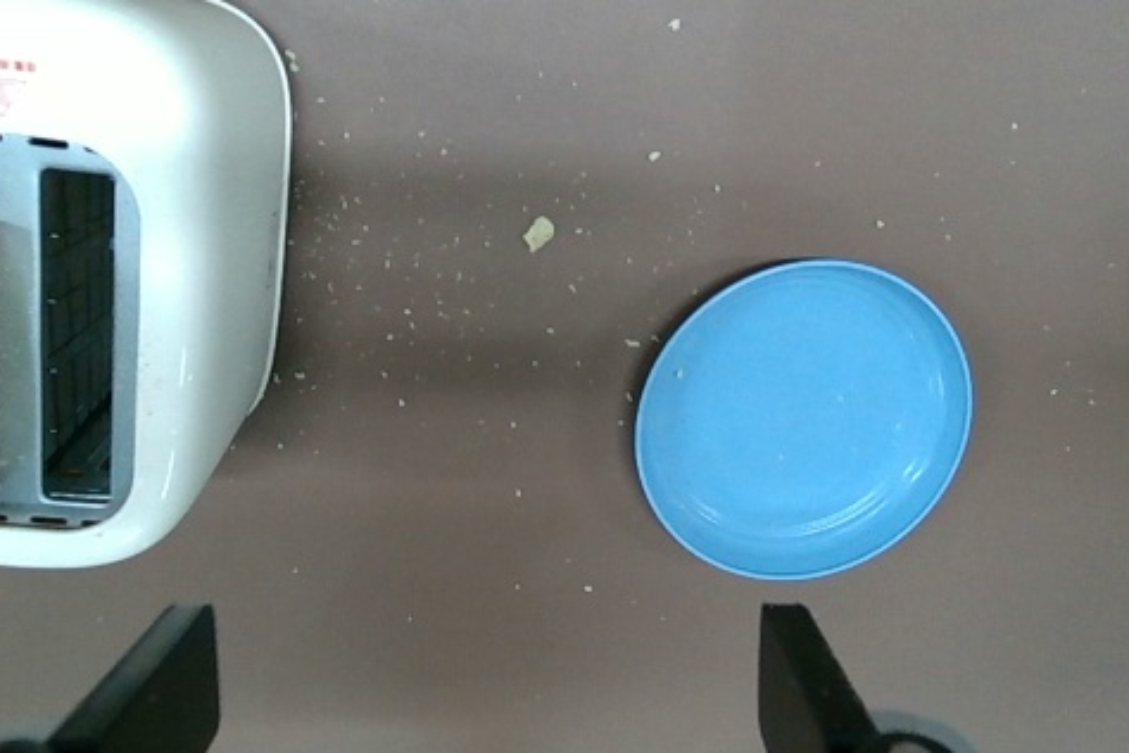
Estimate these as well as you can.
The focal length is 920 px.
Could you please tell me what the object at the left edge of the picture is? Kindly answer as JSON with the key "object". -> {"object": "toaster"}
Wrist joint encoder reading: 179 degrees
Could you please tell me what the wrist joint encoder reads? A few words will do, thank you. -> It reads 179 degrees.
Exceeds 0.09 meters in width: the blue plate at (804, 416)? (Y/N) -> Y
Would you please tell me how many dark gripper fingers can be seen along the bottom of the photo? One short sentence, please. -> There are two dark gripper fingers.
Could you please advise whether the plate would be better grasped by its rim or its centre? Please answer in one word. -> Rim
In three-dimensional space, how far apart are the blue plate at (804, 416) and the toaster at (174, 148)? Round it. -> 0.38 meters
